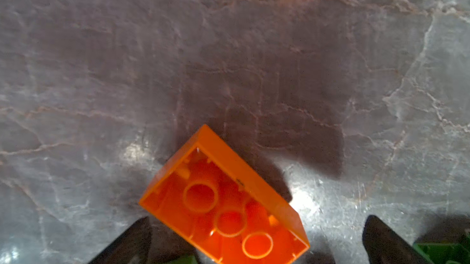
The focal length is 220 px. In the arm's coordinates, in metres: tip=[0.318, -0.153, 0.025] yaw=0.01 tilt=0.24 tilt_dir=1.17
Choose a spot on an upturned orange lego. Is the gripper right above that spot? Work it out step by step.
Upturned orange lego: at (224, 207)
Spot straight below the gripper: (255, 231)
Offset right in the picture: about -0.012 m
Offset up in the picture: about 0.014 m
Picture right, in the arm's axes = (cos(yaw), sin(yaw)) = (cos(0.01), sin(0.01)) = (1.000, 0.010)
Picture up, in the arm's axes = (-sin(yaw), cos(yaw)) = (-0.010, 1.000)
Move = offset right * picture right + offset up * picture up = -0.012 * (1.000, 0.010) + 0.014 * (-0.010, 1.000) = (-0.012, 0.014) m
New position = tip + move = (0.318, -0.153) + (-0.012, 0.014) = (0.306, -0.139) m
Distance to move = sqrt((-0.012)^2 + 0.014^2) = 0.018 m
Lined up (within 0.02 m)? 0.018 < 0.02, so yes
